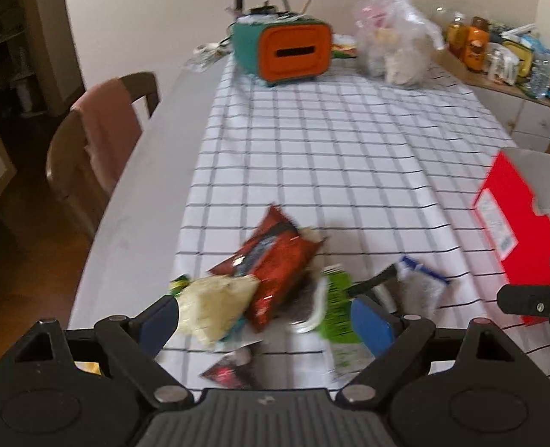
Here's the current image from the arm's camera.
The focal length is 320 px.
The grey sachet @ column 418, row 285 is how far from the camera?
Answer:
31.0 cm
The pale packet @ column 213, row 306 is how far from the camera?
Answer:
25.9 cm
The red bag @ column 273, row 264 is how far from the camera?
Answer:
29.4 cm
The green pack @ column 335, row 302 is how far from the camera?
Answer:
29.7 cm
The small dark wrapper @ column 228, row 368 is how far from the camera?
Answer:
23.2 cm
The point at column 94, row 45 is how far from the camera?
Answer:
89.9 cm
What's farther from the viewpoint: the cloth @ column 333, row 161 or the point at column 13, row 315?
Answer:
the point at column 13, row 315
